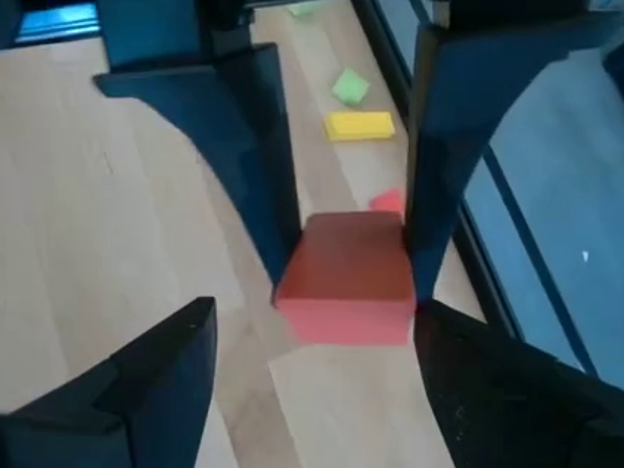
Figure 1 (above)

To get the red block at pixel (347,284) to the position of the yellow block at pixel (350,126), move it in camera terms 6.5cm right, 13.3cm up and 35.9cm forward.
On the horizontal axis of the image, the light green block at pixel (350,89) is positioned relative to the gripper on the right.
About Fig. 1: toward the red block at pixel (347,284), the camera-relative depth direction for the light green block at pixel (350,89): closer
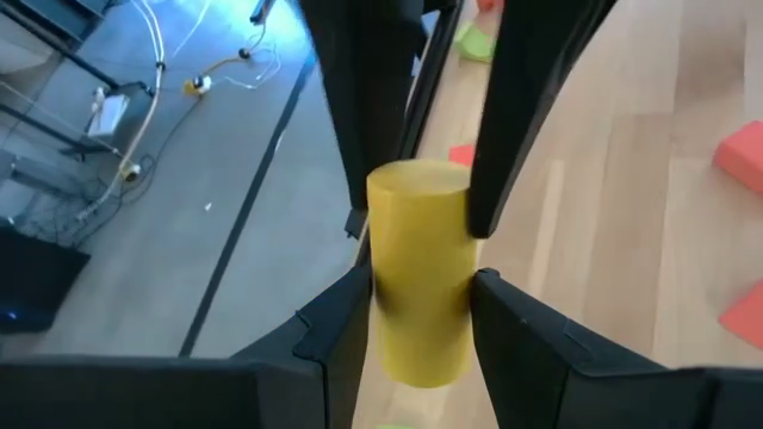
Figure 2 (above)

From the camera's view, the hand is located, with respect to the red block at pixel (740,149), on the left.
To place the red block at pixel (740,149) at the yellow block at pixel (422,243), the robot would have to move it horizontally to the left in the image.
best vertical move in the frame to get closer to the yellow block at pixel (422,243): up
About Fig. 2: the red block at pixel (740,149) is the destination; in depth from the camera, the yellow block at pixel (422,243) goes farther
